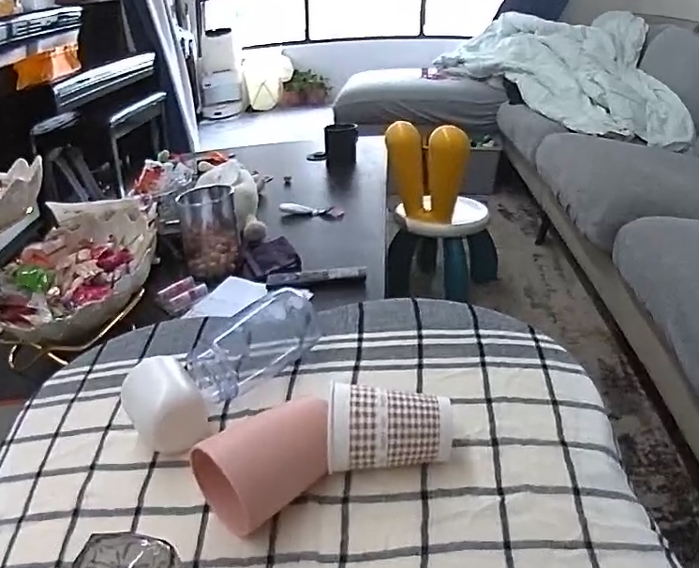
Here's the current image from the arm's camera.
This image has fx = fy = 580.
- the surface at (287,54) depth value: 4.515 meters
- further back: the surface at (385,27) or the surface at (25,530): The surface at (385,27)
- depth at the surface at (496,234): 1.989 meters
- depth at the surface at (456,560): 0.350 meters
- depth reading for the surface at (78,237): 0.906 meters
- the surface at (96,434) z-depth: 0.499 meters
